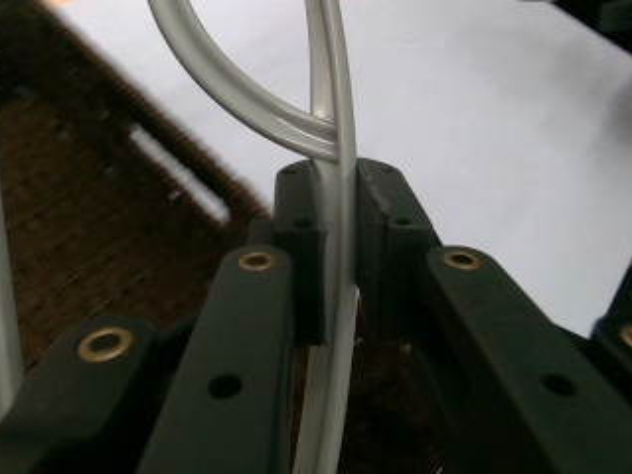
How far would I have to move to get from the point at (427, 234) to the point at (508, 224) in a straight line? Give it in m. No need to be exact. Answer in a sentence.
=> A straight line from the point at (427, 234) to the point at (508, 224) would be 0.30 m long.
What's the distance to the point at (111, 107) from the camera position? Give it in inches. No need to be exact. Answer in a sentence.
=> Along the camera's viewing axis, the point at (111, 107) is 8 in out.
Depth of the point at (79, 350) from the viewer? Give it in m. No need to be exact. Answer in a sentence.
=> From the viewpoint of this photo, the point at (79, 350) is 0.06 m away.
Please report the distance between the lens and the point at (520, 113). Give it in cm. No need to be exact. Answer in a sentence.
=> In this image, the depth of the point at (520, 113) is roughly 42 cm.
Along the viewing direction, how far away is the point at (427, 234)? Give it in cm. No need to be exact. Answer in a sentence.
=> Measured from the camera, the point at (427, 234) is 8 cm away.
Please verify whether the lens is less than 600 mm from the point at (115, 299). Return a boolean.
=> True
